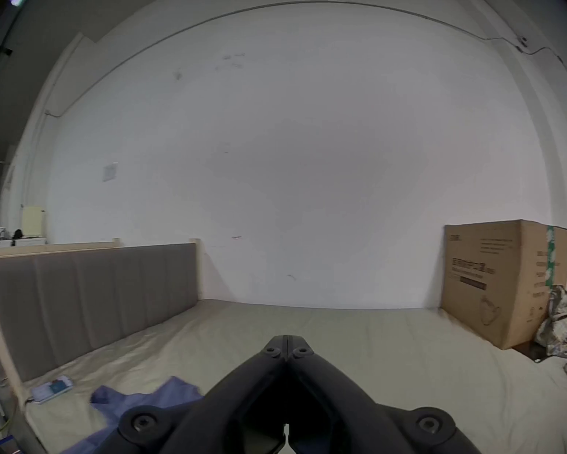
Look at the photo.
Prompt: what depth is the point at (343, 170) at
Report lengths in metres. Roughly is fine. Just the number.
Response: 1.13

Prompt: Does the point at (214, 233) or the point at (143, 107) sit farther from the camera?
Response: point at (143, 107)

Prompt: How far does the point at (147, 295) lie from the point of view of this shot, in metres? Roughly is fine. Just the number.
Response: 0.76

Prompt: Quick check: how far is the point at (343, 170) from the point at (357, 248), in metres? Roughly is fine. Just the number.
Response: 0.45

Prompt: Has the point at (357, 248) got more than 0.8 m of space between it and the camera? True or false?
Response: true

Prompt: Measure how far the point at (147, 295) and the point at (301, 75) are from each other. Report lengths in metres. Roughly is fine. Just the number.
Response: 1.59

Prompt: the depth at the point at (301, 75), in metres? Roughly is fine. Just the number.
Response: 1.21

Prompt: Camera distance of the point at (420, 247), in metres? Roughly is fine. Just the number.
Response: 1.03

